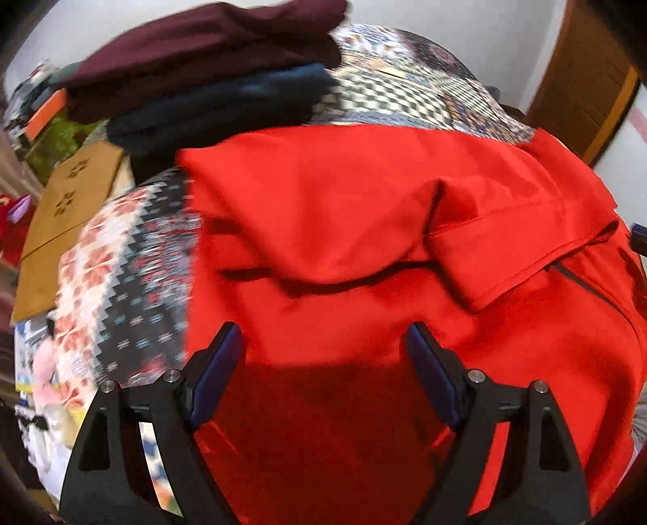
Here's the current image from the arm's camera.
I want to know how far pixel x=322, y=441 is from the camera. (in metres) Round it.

0.10

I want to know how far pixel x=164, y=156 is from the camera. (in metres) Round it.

0.22

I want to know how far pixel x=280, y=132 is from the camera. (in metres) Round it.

0.17

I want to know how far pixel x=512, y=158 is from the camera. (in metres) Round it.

0.19

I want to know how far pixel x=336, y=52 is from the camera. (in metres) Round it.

0.19

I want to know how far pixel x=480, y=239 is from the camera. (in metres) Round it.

0.13

